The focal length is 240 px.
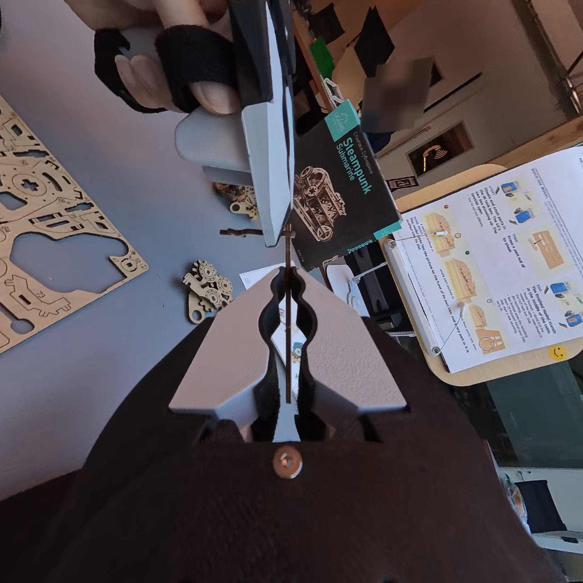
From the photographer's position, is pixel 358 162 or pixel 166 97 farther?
pixel 358 162

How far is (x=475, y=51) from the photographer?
3488 millimetres

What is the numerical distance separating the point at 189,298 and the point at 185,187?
13.4 cm

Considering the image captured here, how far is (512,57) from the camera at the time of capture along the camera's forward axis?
3316 millimetres

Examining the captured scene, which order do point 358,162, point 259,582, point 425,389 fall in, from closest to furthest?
point 259,582 → point 425,389 → point 358,162

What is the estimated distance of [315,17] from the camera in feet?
7.702

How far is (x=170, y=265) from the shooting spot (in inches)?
8.78

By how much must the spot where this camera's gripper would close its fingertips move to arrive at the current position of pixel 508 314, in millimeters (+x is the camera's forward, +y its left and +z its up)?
(244, -354, -50)

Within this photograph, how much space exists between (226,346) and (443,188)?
0.487 m

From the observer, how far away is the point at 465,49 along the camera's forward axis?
3.540 meters

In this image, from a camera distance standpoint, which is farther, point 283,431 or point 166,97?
point 283,431

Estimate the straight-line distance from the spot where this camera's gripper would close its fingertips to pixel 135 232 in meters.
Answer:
0.145

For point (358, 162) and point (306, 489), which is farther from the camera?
point (358, 162)

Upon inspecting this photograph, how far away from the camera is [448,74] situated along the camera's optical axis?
144.64 inches

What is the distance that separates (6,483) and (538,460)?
5435 mm

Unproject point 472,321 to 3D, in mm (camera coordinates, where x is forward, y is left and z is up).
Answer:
(408, -301, -49)

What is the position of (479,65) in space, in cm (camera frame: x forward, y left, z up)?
(348.9, -267.4, 322.9)

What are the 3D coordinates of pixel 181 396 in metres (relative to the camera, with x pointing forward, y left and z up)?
(0.067, 0.030, -0.029)

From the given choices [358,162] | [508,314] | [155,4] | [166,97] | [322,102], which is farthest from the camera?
[322,102]

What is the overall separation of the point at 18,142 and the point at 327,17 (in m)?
3.363

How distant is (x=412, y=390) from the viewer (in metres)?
0.068

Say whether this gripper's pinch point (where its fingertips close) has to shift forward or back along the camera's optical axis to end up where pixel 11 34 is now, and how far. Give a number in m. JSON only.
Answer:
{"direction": "forward", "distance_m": 0.028}

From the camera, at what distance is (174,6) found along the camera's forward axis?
4.14 inches

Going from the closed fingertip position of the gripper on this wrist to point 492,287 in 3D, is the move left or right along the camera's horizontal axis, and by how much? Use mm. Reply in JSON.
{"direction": "right", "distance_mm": 333}

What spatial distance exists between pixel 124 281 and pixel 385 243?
391mm

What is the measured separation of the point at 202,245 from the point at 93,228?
0.317 ft

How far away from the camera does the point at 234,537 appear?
4.1 centimetres
